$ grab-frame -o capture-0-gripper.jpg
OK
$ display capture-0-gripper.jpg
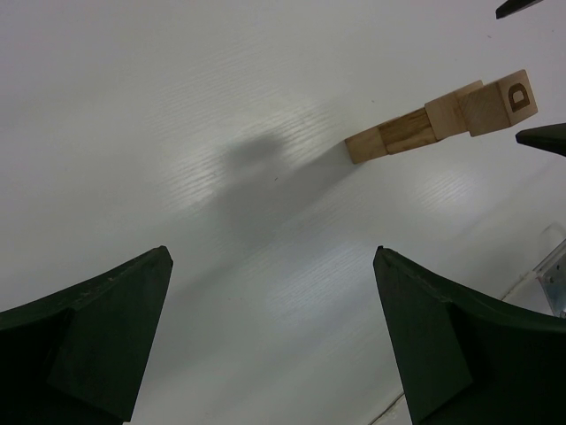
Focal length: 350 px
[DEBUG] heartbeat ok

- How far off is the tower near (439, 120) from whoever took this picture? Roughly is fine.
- 26cm.
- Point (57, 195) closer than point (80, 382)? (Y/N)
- N.
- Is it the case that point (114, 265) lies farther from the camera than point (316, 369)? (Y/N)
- N.
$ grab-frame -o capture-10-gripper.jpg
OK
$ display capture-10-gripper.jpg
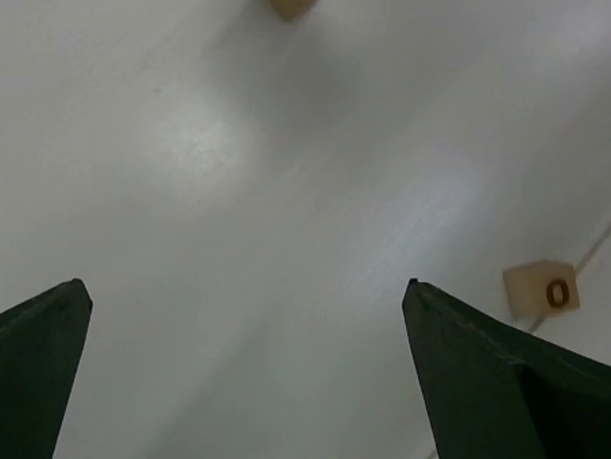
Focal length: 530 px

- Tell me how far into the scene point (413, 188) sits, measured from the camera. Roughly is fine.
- 35cm.
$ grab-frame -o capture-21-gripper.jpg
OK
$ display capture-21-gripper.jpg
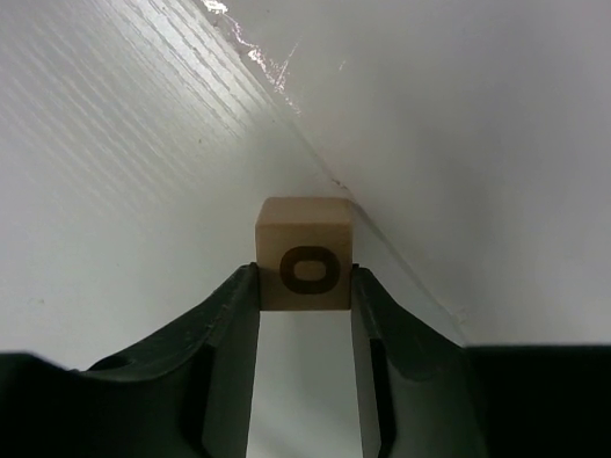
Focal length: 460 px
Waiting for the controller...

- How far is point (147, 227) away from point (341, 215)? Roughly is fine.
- 7cm.
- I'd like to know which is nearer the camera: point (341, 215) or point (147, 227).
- Point (341, 215).
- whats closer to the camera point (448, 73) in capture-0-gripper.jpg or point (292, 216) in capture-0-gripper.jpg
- Point (292, 216) in capture-0-gripper.jpg.
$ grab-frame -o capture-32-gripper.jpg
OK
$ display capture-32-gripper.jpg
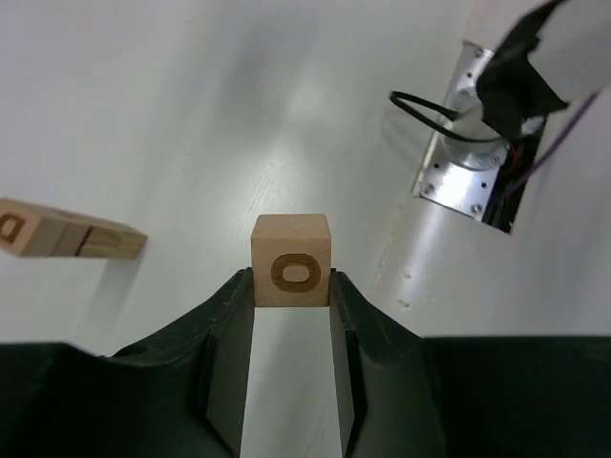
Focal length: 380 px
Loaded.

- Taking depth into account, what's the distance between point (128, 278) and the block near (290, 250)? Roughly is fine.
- 33cm.
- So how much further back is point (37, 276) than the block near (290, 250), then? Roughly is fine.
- 26cm.
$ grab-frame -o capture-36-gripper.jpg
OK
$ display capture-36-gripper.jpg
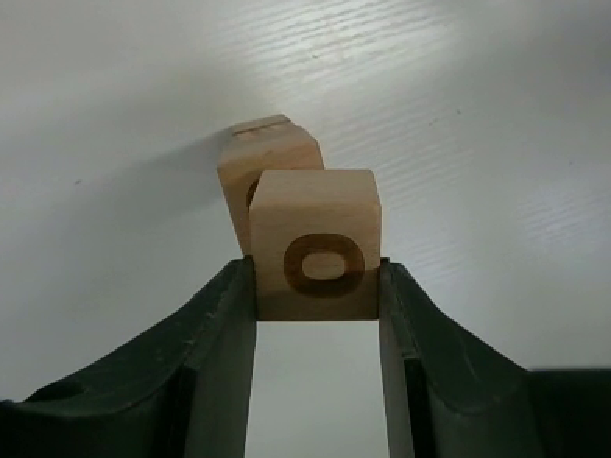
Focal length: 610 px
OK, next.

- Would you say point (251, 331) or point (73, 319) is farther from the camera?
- Point (73, 319).
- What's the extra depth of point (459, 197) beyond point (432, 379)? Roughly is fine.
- 29cm.
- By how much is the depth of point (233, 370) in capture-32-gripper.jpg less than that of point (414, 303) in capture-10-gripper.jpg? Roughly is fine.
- 4cm.
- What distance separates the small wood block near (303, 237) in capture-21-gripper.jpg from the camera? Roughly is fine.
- 14cm.
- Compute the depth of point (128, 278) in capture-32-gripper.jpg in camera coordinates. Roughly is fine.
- 41cm.
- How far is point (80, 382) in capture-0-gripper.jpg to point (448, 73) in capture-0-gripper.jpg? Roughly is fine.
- 49cm.
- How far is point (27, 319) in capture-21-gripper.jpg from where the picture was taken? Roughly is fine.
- 18cm.
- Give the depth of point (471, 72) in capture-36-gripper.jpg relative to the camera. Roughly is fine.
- 35cm.
